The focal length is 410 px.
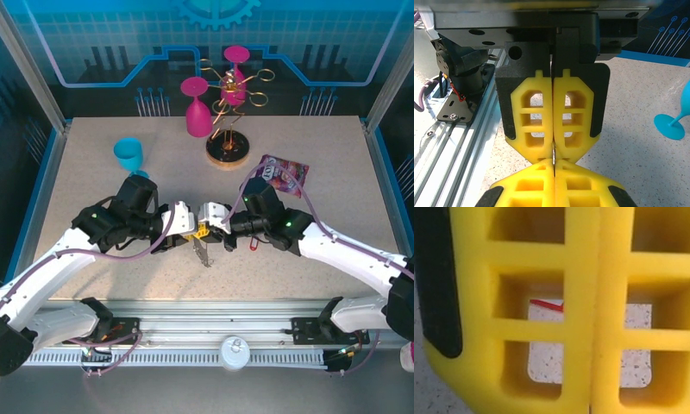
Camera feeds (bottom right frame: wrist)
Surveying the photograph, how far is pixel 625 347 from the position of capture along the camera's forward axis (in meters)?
0.060

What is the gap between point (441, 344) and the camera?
6.4cm

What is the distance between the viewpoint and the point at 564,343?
0.061m

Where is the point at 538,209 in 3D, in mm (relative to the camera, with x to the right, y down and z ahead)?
(-2, -16, 67)

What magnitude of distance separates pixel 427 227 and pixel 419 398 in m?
0.303

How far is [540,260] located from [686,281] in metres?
0.021

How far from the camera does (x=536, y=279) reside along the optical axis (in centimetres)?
6.5

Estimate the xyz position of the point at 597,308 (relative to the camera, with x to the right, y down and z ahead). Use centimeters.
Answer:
(0.7, 0.0, 5.8)

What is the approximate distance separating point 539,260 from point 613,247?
10 mm

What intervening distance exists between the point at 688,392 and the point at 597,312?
0.020 m

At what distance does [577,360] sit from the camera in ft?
0.203

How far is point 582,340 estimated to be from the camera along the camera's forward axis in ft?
0.199

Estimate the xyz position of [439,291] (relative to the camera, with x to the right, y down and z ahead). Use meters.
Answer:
(-0.016, -0.003, 0.061)

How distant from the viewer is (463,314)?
6.2cm

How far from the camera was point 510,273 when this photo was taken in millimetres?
63

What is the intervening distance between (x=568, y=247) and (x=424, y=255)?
21mm

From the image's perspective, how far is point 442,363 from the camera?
0.065m
